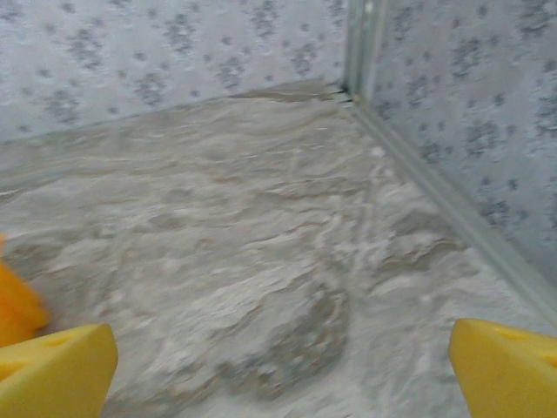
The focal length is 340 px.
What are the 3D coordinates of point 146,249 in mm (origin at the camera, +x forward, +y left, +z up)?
(324, 127, -38)

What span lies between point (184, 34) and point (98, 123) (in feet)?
0.574

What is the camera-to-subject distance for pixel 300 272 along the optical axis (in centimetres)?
30.0

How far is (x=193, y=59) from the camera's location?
0.465 metres

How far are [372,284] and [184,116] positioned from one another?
1.145ft

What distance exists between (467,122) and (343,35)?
0.798 ft

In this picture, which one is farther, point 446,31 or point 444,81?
point 444,81

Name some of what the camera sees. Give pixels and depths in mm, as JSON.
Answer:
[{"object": "metal corner post", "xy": [361, 43], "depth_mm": 502}]

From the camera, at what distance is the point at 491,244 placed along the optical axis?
0.314 metres

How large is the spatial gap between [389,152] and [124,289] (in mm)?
326

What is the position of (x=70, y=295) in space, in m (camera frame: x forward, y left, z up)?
(0.292, 0.181, -0.075)

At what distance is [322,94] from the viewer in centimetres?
51.1

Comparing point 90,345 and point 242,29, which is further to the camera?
point 242,29

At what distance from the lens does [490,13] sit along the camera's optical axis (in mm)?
315

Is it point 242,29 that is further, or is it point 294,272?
point 242,29

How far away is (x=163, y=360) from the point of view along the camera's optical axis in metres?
0.252

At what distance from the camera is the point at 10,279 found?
0.236 m

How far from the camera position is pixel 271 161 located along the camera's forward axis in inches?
16.01
